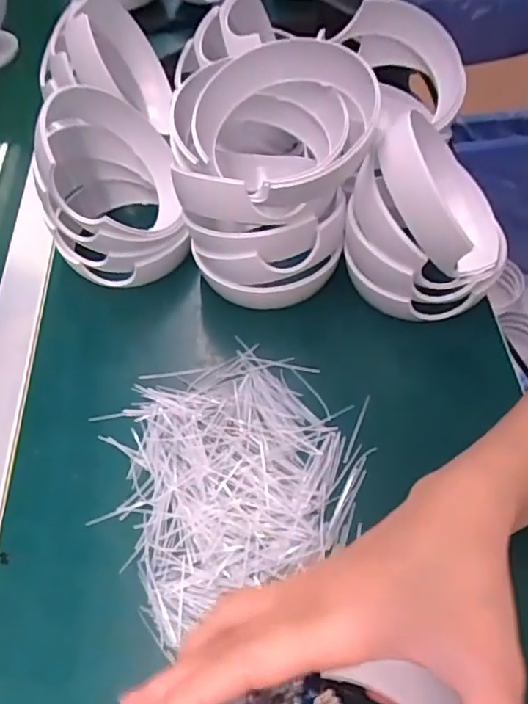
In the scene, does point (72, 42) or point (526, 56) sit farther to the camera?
point (526, 56)

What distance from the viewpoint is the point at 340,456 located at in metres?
0.352

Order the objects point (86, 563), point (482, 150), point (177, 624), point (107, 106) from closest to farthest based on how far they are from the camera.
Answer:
point (177, 624) → point (86, 563) → point (107, 106) → point (482, 150)

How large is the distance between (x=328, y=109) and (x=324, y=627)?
14.22 inches

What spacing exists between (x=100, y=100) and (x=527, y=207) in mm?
712

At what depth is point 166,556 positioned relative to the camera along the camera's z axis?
0.317 m

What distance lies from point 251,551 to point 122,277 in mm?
247

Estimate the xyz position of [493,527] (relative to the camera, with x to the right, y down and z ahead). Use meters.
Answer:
(0.085, 0.065, 0.201)

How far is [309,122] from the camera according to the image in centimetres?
43.4

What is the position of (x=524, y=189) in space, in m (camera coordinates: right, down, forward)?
(0.401, -0.244, 0.898)

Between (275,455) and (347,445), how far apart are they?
1.86 inches

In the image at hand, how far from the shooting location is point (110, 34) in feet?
1.722

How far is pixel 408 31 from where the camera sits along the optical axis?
0.493 m

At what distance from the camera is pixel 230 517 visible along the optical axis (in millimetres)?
326

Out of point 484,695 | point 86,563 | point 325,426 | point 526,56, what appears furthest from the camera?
point 526,56

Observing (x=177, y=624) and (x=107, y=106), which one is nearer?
(x=177, y=624)

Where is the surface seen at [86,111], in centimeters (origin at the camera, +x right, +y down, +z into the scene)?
(-13.9, -18.5, 45.8)

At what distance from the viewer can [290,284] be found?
413 millimetres

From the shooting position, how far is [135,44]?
0.529m

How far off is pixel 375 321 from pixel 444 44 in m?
0.243

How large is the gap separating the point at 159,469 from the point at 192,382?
71 mm

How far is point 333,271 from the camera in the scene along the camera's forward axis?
43.3 centimetres

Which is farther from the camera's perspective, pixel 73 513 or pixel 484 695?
pixel 73 513
